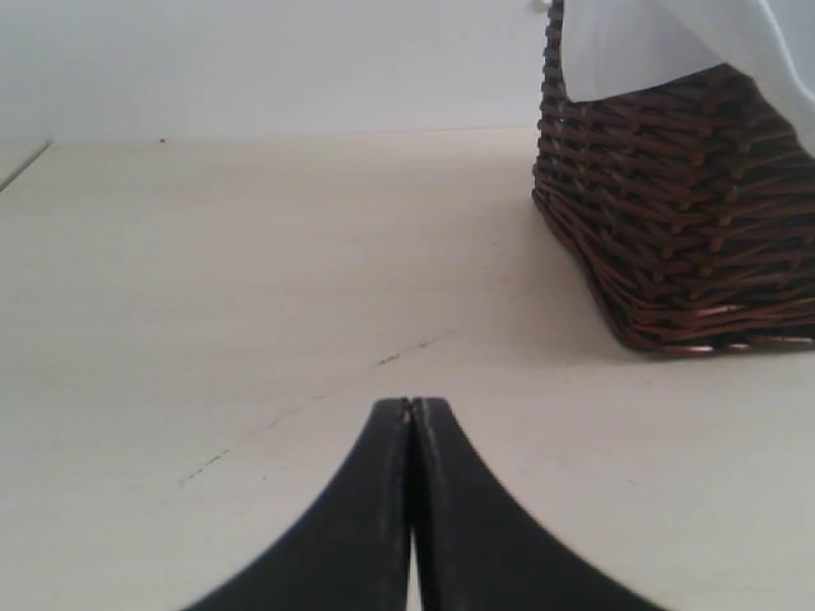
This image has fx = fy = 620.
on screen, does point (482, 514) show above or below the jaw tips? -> below
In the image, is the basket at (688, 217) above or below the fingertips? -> above
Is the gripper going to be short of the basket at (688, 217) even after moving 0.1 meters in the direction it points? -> yes
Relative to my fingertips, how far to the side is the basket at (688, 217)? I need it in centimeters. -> right by 15.3 centimeters
